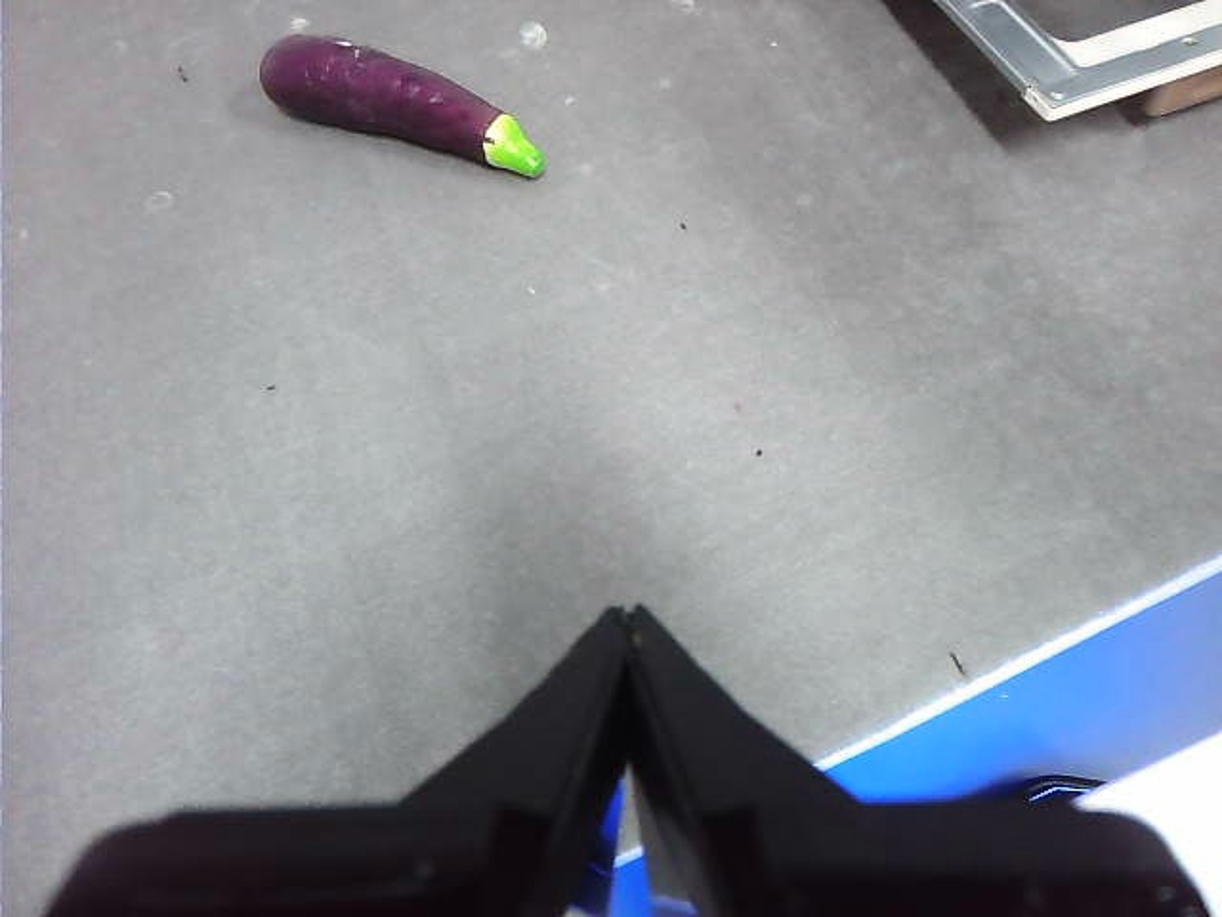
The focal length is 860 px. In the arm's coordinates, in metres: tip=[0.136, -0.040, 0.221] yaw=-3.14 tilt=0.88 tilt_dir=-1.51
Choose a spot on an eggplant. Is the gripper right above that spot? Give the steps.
Eggplant: pixel (400, 102)
Going straight down, the gripper lands at: (673, 844)
Error right in the image ≈ -0.128 m
Error up in the image ≈ 0.349 m
Image right, in the arm's axes = (cos(yaw), sin(yaw)) = (cos(-3.14), sin(-3.14)) = (-1.000, -0.002)
Image up, in the arm's axes = (-sin(yaw), cos(yaw)) = (0.002, -1.000)
Move = error right × image right + error up × image up = -0.128 × (-1.000, -0.002) + 0.349 × (0.002, -1.000) = (0.129, -0.349) m
New position = tip + move = (0.136, -0.040) + (0.129, -0.349) = (0.265, -0.389) m
Distance to move = √(0.129² + (-0.349)²) = 0.372 m
Lined up (within 0.02 m)? 0.372 ≥ 0.02, so no
